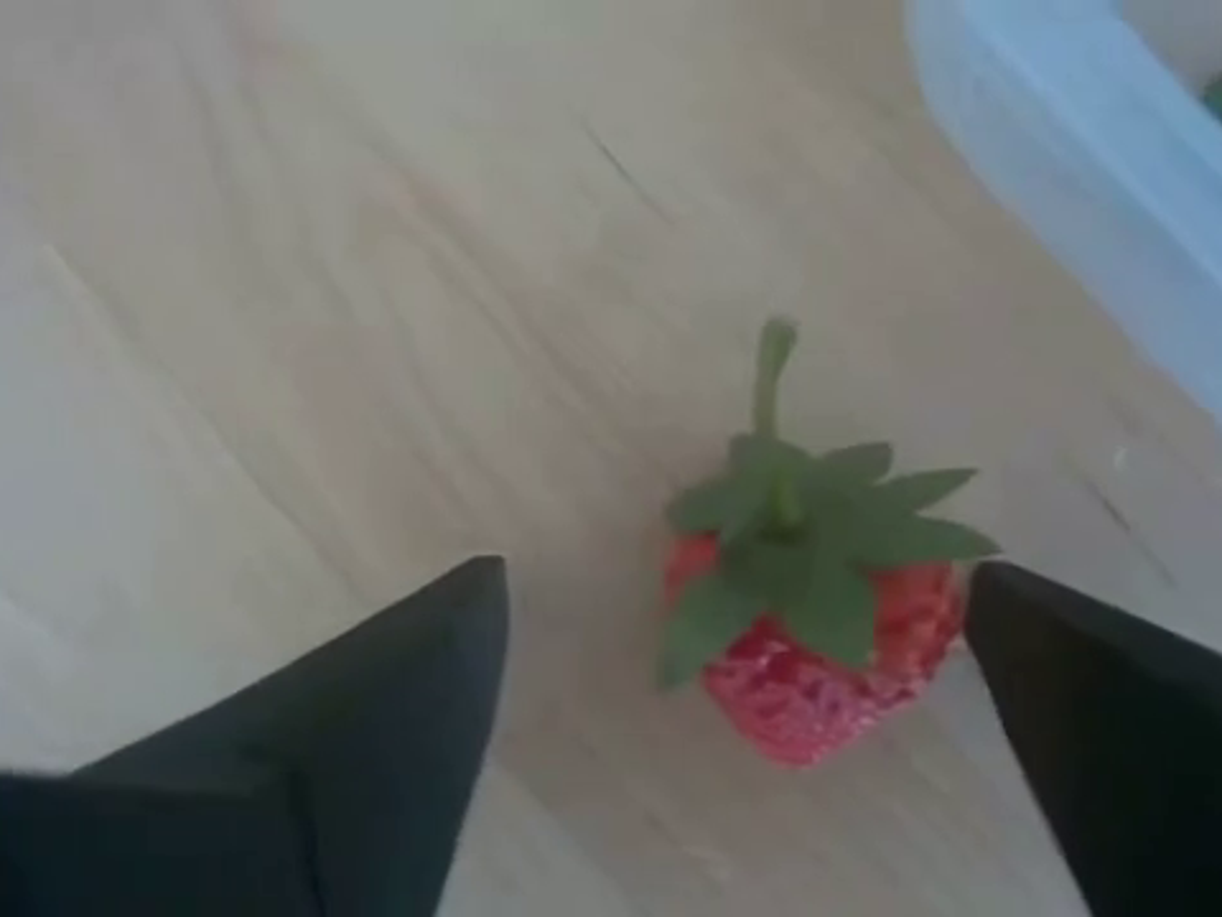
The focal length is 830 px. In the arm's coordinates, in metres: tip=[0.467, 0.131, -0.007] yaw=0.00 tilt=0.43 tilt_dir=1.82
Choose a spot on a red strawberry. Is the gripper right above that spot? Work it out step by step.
Red strawberry: at (826, 625)
Where the gripper would land: (763, 599)
Gap right in the image ≈ 0.008 m
Gap up in the image ≈ -0.003 m
Image right, in the arm's axes = (cos(yaw), sin(yaw)) = (cos(0.00), sin(0.00)) = (1.000, 0.000)
Image up, in the arm's axes = (-sin(yaw), cos(yaw)) = (0.000, 1.000)
Move = gap right · image right + gap up · image up = 0.008 · (1.000, 0.000) + (-0.003) · (0.000, 1.000) = (0.008, -0.003) m
Goal = tip + move = (0.467, 0.131) + (0.008, -0.003) = (0.475, 0.128) m
Distance to move = √(0.008² + (-0.003)²) = 0.009 m
Lined up (within 0.02 m)? 0.009 < 0.02, so yes
